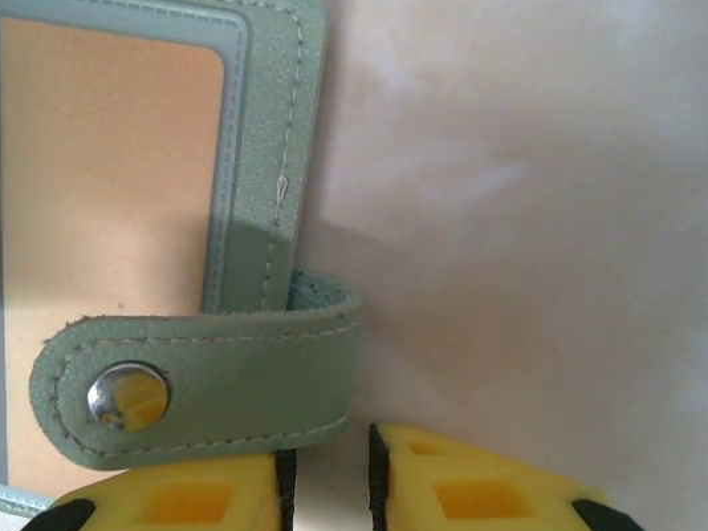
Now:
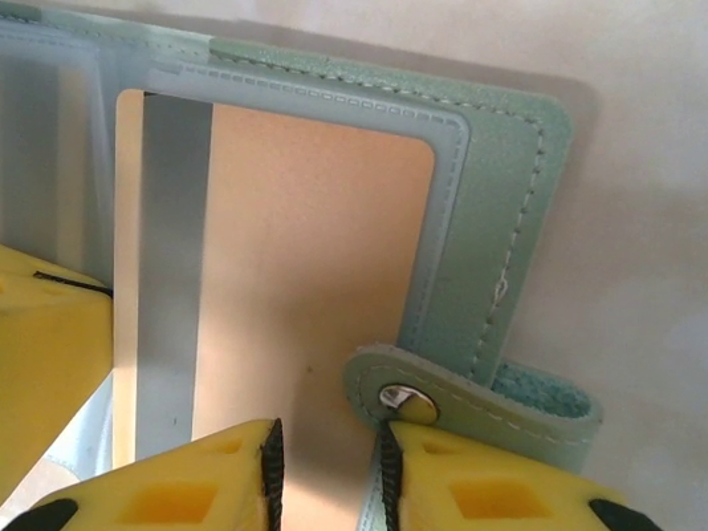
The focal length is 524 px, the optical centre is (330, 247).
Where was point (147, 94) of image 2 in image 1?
moved
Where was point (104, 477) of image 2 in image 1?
on the gripper
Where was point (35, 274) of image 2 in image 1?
out of view
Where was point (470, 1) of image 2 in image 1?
out of view
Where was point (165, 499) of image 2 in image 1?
on the gripper
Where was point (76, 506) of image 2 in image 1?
on the gripper
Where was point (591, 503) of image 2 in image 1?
on the gripper
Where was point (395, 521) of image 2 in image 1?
on the gripper
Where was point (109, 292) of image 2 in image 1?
on the gripper
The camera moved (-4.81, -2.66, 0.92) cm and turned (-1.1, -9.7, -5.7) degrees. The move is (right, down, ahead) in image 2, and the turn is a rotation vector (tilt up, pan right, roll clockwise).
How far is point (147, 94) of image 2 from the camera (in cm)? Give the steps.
Same point in image 1: it moved, so can't triangulate
Depth by eye ~ 8.8 cm
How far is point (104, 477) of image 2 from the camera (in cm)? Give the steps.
Same point in image 1: it moves with the camera, so can't triangulate
Depth by eye ~ 6.9 cm
